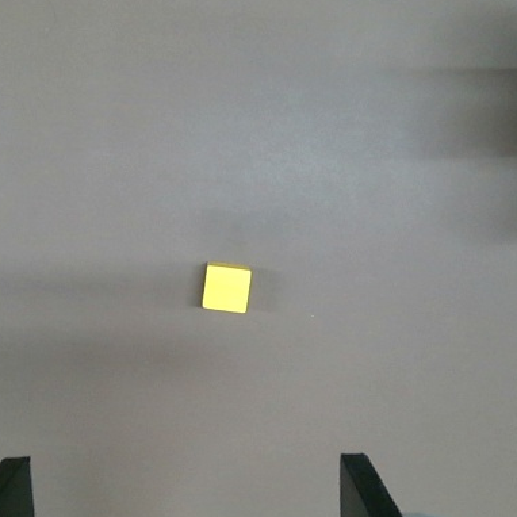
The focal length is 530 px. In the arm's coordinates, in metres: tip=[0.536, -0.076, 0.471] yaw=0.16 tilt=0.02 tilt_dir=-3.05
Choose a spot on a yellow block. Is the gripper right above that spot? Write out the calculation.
Yellow block: at (226, 288)
Going straight down, the gripper lands at: (216, 283)
Gap right in the image ≈ 0.011 m
Gap up in the image ≈ -0.006 m
Image right, in the arm's axes = (cos(yaw), sin(yaw)) = (cos(0.16), sin(0.16)) = (0.987, 0.159)
Image up, in the arm's axes = (-sin(yaw), cos(yaw)) = (-0.159, 0.987)
Move = gap right × image right + gap up × image up = 0.011 × (0.987, 0.159) + (-0.006) × (-0.159, 0.987) = (0.012, -0.004) m
New position = tip + move = (0.536, -0.076) + (0.012, -0.004) = (0.548, -0.080) m
Length of the move = √(0.012² + (-0.004)²) = 0.013 m
Lined up (within 0.02 m)? 0.013 < 0.02, so yes
